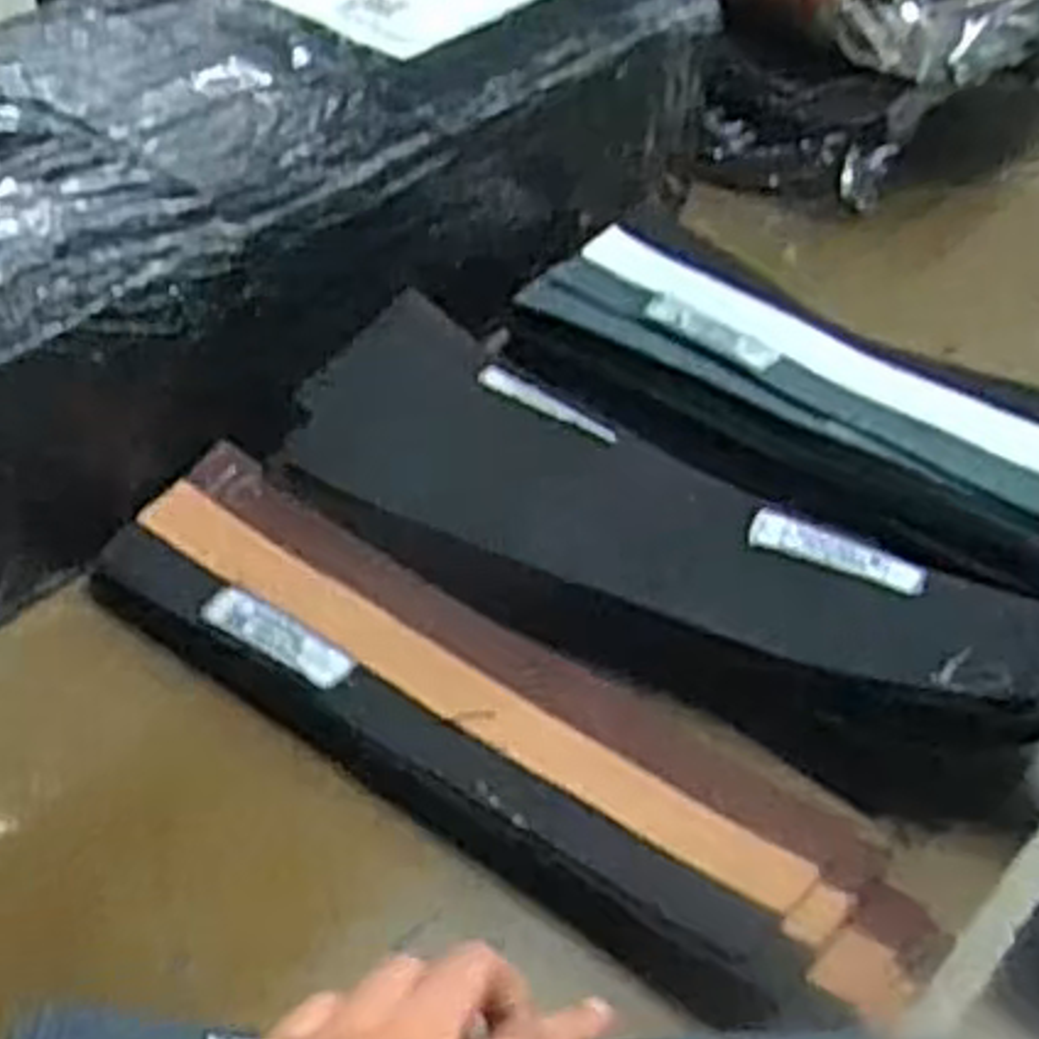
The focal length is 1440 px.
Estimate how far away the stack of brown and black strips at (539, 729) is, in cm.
50.9
